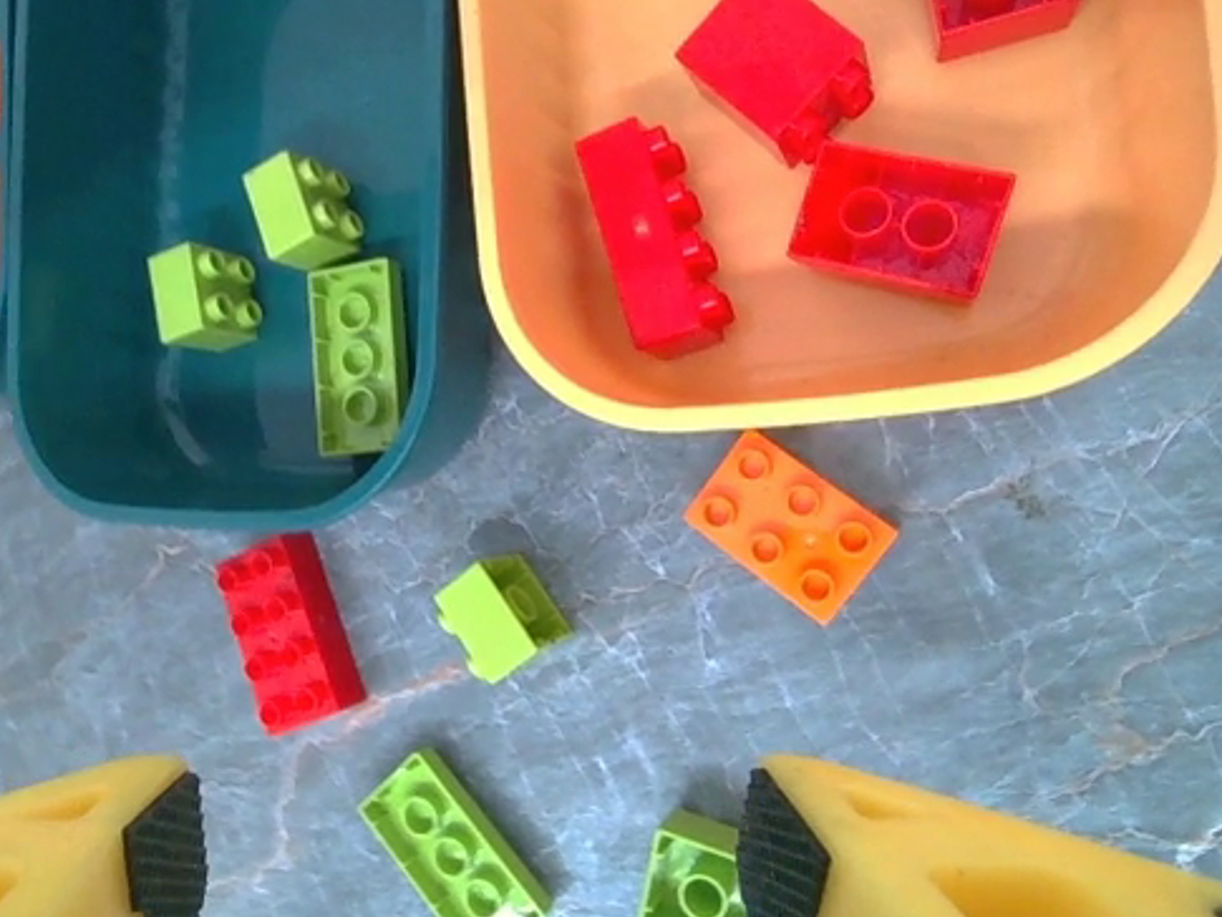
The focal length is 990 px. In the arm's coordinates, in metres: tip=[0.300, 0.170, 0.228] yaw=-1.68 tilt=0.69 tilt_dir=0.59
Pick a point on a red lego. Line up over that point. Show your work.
Red lego: pixel (293, 631)
Spot straight below the gripper: (802, 598)
Gap right in the image ≈ -0.167 m
Gap up in the image ≈ -0.020 m
Image right, in the arm's axes = (cos(yaw), sin(yaw)) = (cos(-1.68), sin(-1.68)) = (-0.109, -0.994)
Image up, in the arm's axes = (-sin(yaw), cos(yaw)) = (0.994, -0.109)
Move = gap right × image right + gap up × image up = -0.167 × (-0.109, -0.994) + (-0.020) × (0.994, -0.109) = (-0.002, 0.168) m
Goal = tip + move = (0.300, 0.170) + (-0.002, 0.168) = (0.298, 0.338) m
Distance to move = √((-0.002)² + 0.168²) = 0.168 m
Lined up before moving (within 0.02 m)? 0.168 ≥ 0.02, so no
